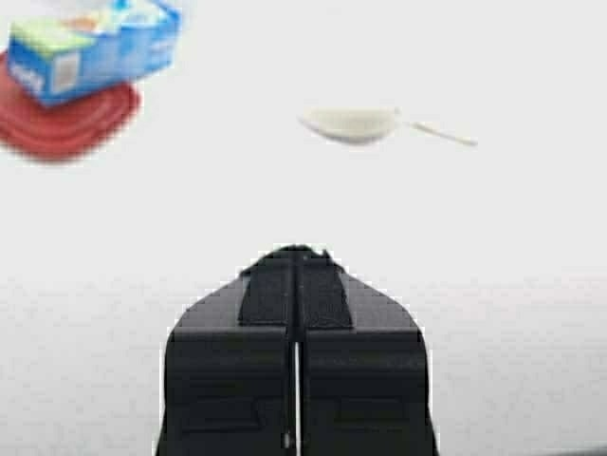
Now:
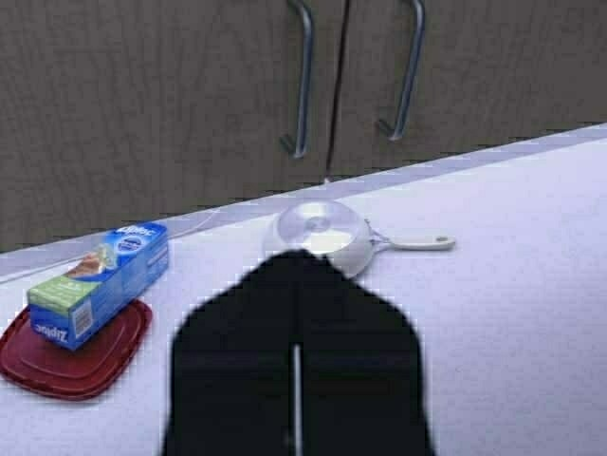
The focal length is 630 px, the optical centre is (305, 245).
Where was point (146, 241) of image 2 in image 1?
[154, 22]
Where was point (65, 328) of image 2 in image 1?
[44, 72]
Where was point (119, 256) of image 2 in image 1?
[121, 26]
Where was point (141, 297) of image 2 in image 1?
[134, 83]
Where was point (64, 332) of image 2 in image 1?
[41, 80]
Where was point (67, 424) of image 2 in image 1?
[20, 177]
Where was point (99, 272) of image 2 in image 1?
[96, 31]
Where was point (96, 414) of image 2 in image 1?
[54, 178]
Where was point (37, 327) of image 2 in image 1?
[12, 68]
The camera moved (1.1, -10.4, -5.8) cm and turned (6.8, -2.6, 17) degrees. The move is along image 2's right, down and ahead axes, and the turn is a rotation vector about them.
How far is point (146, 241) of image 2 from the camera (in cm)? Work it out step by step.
Match in image 1: (154, 22)
Lens distortion: small
Corrected for the turn = (154, 22) rotated by (-6.8, 2.6, -17) degrees = (142, 151)
Shift in y = 151 - 241 = -90 px
Pixels from centre = 151 - 245 = -94 px
Depth = (focal length × move down - pixels from centre × move ahead) / shift = (630 × (-10.4) - (-94) × (-5.8)) / (-90) = (-6552 - 545.2) / (-90) = -7097.2 / (-90) = 78.9 cm
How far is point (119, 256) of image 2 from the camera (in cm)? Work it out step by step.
Match in image 1: (121, 26)
Lens distortion: small
Corrected for the turn = (121, 26) rotated by (-6.8, 2.6, -17) degrees = (113, 164)
Shift in y = 164 - 256 = -92 px
Pixels from centre = 164 - 245 = -81 px
Depth = (focal length × move down - pixels from centre × move ahead) / shift = (630 × (-10.4) - (-81) × (-5.8)) / (-92) = (-6552 - 469.8) / (-92) = -7021.8 / (-92) = 76.3 cm
